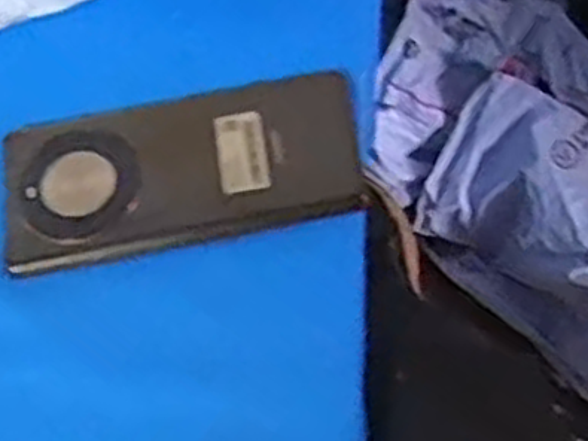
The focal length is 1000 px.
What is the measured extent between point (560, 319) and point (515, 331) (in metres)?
0.07

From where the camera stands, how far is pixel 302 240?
1.535ft

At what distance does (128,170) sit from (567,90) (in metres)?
0.64

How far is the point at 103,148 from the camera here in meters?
0.48

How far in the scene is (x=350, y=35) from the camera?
0.70 meters

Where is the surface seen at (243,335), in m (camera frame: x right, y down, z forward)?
(-0.021, 0.051, 0.458)

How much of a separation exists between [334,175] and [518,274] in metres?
0.58

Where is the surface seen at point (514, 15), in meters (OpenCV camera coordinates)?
(0.228, -0.211, 1.005)

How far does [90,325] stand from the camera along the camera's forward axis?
0.46 m

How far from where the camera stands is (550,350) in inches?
39.28

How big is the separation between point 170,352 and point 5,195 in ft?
0.35

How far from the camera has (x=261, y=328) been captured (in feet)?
1.50

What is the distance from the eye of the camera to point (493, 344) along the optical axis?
3.392ft

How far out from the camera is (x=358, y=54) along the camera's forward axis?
0.71m

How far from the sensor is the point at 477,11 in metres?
0.98

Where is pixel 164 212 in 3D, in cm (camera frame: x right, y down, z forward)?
(-5.8, -0.4, 47.0)

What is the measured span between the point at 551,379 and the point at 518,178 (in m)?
0.21
